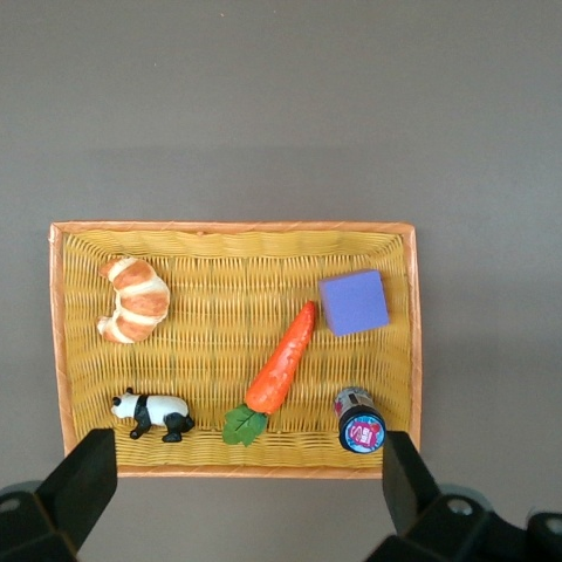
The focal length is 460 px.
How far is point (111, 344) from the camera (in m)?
0.55
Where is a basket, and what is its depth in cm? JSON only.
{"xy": [239, 278], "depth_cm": 54.9}
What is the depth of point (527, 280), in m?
0.56
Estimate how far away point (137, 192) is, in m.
0.55
